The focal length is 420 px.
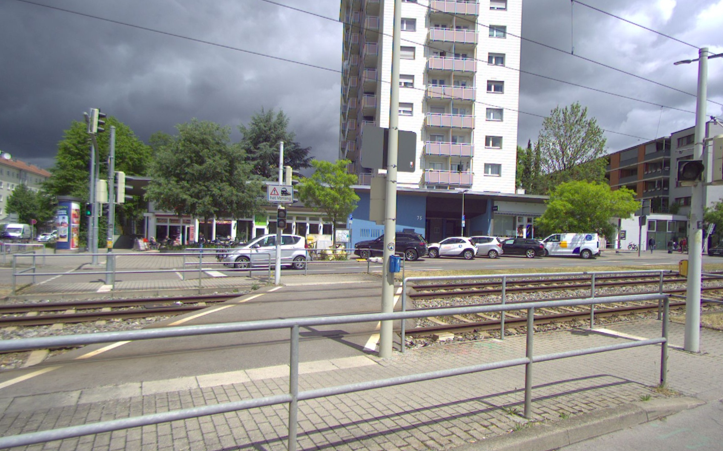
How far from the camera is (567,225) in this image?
35280 millimetres

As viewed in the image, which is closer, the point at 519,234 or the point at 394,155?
the point at 394,155

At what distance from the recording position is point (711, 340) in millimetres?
6171

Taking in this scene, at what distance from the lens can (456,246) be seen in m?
29.2

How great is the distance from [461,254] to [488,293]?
1925 centimetres

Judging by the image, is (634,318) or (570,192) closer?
(634,318)

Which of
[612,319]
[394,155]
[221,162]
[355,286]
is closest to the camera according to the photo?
[394,155]

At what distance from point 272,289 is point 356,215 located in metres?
28.2

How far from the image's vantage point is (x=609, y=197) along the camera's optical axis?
109 feet

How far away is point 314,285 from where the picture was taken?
38.1 feet

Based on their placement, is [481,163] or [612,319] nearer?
[612,319]

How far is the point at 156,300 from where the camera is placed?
29.3 feet

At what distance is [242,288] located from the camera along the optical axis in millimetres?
11523

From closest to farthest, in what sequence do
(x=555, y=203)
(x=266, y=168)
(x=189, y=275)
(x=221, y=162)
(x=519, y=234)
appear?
(x=189, y=275)
(x=221, y=162)
(x=555, y=203)
(x=519, y=234)
(x=266, y=168)

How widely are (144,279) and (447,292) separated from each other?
28.6 ft

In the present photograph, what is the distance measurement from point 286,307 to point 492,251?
25397 millimetres

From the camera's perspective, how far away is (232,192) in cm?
2832

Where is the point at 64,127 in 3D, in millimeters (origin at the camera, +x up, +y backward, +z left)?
(10349, -45916, 32603)

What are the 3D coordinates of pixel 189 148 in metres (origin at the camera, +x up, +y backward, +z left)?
(5.01, -28.19, 11.60)

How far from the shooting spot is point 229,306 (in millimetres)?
8141

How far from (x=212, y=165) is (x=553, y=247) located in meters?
26.8

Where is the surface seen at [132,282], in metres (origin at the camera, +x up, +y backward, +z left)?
(-1.51, -11.38, 6.28)

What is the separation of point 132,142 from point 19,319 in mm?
45256
